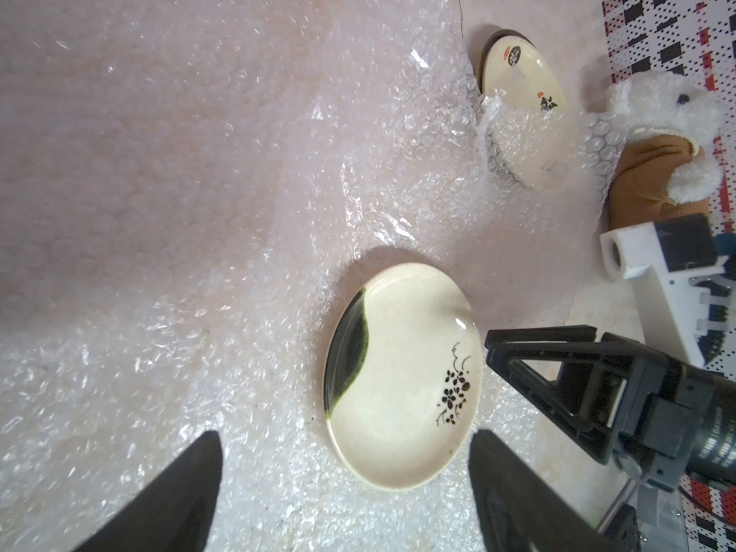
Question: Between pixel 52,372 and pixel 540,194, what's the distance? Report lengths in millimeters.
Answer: about 440 mm

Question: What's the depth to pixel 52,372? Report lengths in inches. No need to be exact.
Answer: about 5 in

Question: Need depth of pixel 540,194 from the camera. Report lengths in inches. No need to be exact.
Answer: about 15 in

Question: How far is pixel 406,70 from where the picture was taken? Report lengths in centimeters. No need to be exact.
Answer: about 26 cm

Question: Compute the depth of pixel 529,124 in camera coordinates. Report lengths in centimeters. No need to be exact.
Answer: about 35 cm

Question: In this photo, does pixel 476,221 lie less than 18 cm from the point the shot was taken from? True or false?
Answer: false

